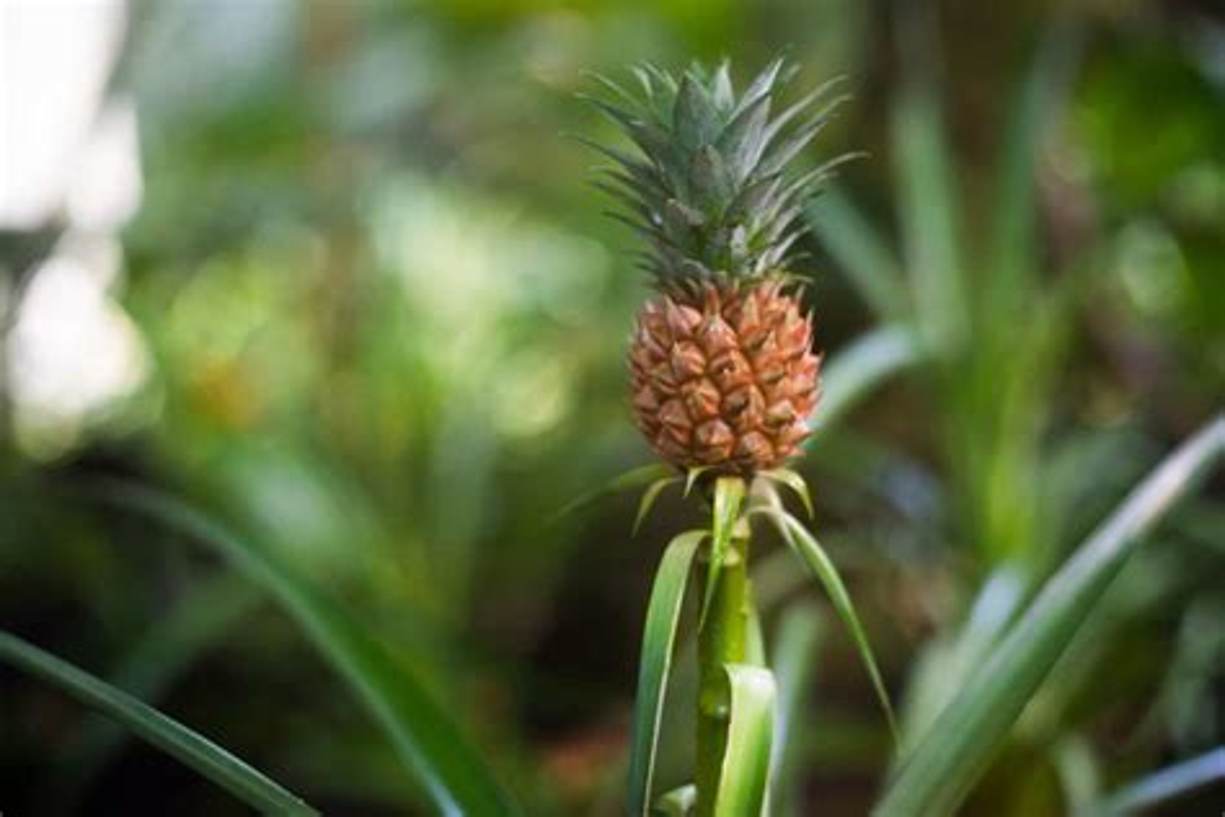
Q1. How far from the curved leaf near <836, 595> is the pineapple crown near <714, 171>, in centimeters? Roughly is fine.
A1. About 19 centimeters.

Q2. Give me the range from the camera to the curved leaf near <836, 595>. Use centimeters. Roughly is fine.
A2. 92 centimeters.

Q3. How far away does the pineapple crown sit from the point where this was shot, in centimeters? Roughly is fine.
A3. Roughly 90 centimeters.

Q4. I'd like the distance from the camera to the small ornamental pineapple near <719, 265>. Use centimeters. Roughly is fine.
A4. The depth is 92 centimeters.

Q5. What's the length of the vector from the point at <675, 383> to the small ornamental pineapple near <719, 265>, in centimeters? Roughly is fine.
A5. They're about 6 centimeters apart.

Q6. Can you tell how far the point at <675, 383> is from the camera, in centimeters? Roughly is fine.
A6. It's about 92 centimeters away.

